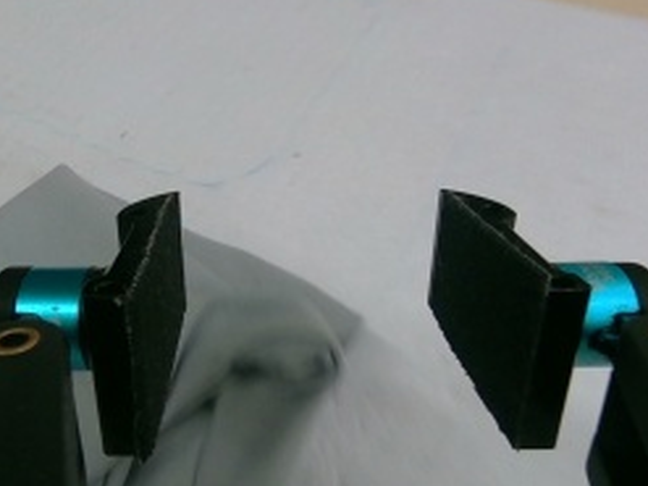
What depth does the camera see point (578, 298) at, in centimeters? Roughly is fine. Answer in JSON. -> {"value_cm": 8}
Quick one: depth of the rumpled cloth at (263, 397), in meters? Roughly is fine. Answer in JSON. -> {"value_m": 0.20}
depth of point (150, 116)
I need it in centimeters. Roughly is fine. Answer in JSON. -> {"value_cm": 28}
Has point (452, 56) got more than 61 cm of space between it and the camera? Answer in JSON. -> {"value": false}
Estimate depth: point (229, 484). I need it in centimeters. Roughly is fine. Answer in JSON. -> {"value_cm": 18}
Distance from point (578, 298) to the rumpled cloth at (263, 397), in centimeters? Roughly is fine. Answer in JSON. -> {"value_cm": 14}
